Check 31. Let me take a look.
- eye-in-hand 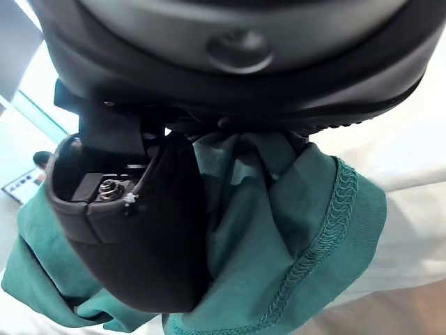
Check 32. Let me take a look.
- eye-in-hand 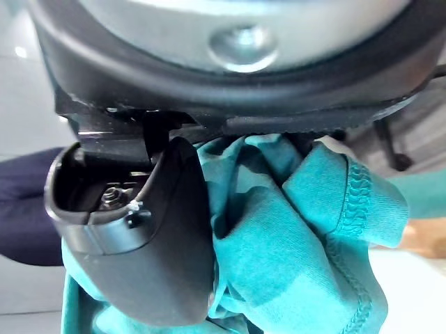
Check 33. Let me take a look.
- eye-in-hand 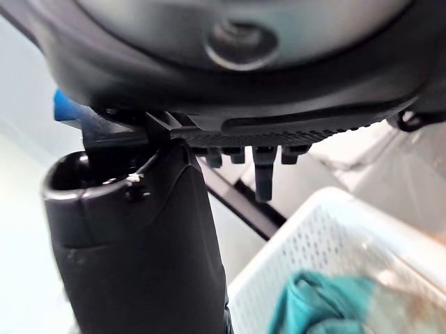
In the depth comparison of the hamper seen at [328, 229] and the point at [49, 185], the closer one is the point at [49, 185].
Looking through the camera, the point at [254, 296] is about 25.3 cm away.
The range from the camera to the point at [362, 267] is 22.4 cm.
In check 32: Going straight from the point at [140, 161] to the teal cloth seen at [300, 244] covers 5.8 cm.
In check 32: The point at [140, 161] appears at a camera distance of 6.0 cm.
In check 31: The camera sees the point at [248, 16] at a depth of 3.9 cm.
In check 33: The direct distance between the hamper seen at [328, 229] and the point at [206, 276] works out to 20.5 cm.
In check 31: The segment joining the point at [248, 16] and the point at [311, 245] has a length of 7.2 cm.
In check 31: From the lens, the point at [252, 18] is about 3.9 cm away.
